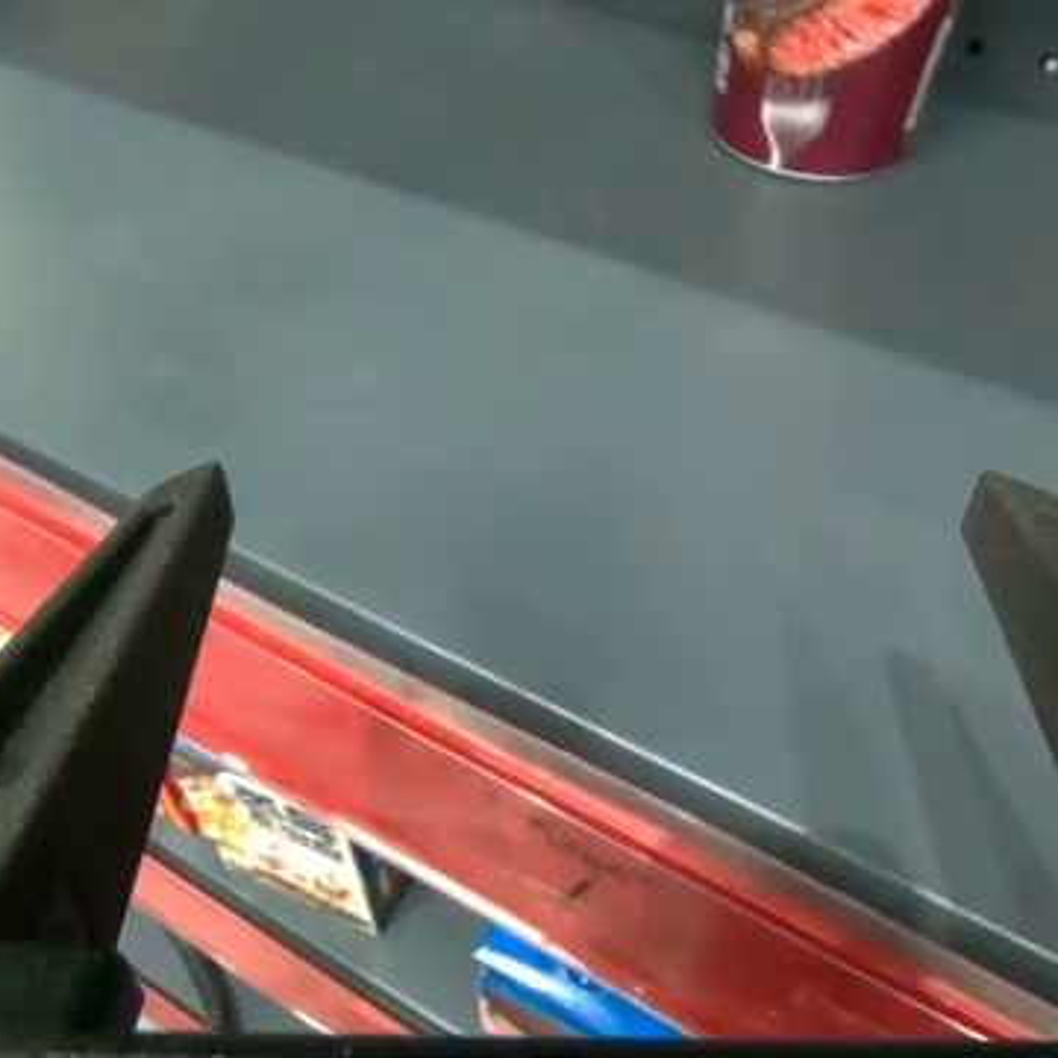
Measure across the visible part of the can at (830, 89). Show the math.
Actual size ≈ 7.1 cm
Endpoints: (718, 89), (924, 89)
Apparent size = 924 - 718 = 206 px
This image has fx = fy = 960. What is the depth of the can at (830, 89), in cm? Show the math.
Distance from the camera = focal length × actual size / apparent size = 960 × 7.1 / 206 = 33.1 cm
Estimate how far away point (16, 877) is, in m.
0.07
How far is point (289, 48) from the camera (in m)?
0.39
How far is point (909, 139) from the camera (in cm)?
34.0
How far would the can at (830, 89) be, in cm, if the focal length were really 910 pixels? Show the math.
Distance from the camera = focal length × actual size / apparent size = 910 × 7.1 / 206 = 31.4 cm
